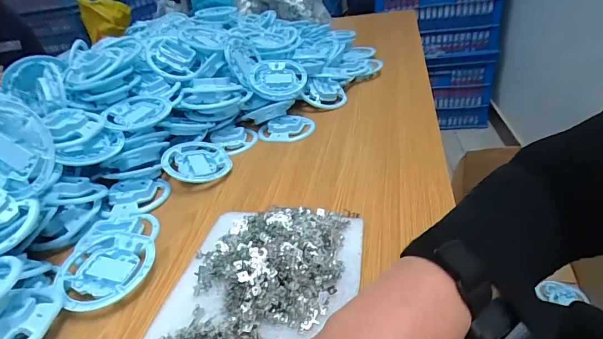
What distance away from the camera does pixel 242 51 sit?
748 millimetres

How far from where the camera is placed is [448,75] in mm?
1923

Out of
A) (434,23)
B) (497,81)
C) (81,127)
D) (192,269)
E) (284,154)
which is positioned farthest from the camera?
(497,81)

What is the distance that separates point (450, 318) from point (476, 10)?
1839mm

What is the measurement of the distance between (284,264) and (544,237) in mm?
231

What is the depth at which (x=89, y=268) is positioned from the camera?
429mm

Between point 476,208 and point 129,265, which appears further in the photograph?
point 129,265

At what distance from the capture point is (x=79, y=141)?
0.531m

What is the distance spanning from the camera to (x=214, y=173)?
582 millimetres

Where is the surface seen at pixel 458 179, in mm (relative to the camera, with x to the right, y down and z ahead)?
(519, 34, 1248)

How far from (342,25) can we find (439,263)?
1345 mm

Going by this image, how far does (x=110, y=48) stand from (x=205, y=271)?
1.578 feet

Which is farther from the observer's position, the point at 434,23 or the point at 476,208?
the point at 434,23

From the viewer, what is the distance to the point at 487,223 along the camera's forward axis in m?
0.342

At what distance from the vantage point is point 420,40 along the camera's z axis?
1.814m

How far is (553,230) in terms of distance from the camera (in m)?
0.320

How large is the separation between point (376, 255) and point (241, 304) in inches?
6.03

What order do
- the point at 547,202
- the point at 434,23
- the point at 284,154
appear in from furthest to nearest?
the point at 434,23 → the point at 284,154 → the point at 547,202

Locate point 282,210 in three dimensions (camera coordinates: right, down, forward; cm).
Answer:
(-2.2, 4.9, 44.6)

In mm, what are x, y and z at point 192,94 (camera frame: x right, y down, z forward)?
(-191, -132, 660)

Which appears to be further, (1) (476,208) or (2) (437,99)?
(2) (437,99)

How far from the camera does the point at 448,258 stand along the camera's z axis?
250 millimetres

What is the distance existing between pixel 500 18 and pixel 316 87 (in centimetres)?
142.5
